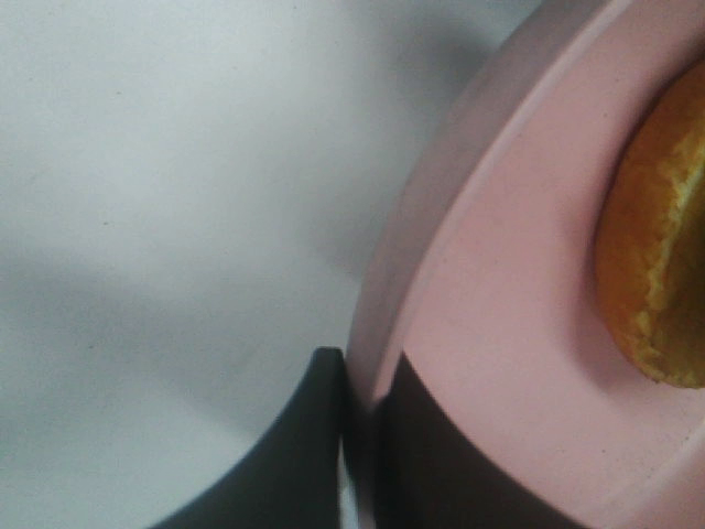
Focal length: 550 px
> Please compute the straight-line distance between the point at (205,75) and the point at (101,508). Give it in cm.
18 cm
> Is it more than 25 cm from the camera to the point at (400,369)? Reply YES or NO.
NO
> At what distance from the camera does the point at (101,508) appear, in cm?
23 cm
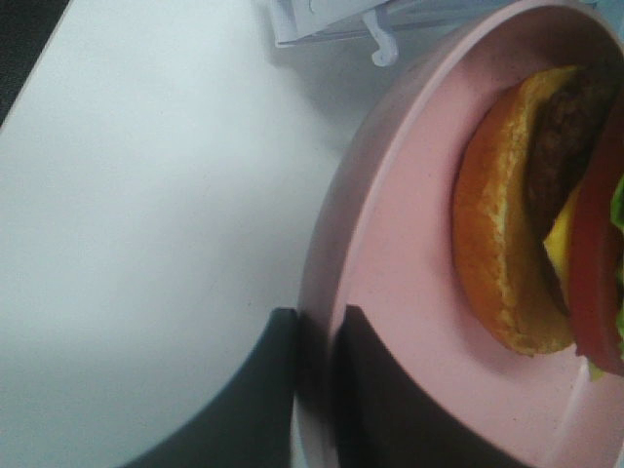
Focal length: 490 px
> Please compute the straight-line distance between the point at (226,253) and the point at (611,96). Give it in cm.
19 cm
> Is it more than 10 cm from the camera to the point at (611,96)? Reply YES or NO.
YES
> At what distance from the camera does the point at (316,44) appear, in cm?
29 cm
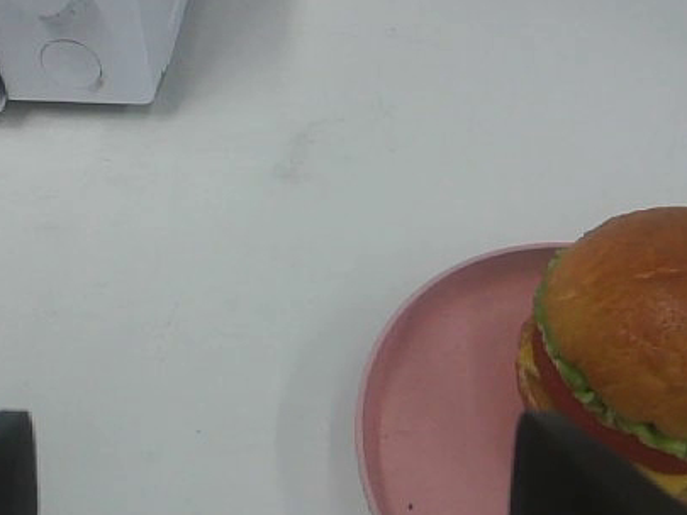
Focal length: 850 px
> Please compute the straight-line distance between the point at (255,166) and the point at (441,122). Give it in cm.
12 cm
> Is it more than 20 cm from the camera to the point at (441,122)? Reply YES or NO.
YES
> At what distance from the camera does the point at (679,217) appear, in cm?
34 cm
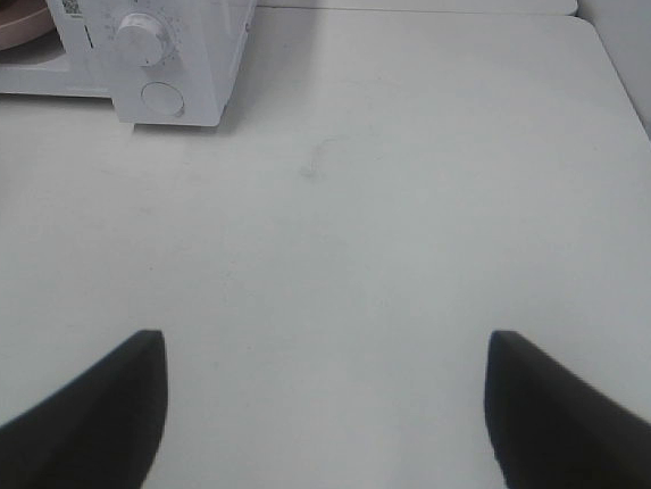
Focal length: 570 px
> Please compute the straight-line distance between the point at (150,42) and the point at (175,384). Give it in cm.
26 cm
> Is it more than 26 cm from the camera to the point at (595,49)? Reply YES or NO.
YES
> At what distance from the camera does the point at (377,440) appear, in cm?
35 cm
